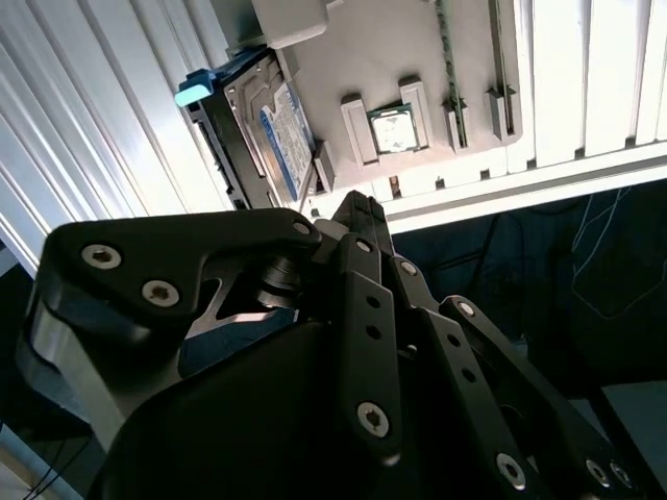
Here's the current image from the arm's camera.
open gripper how much for the processor chip at (392, 125) in m? No need to be exact. Leave out the unit.
Answer: 0.03
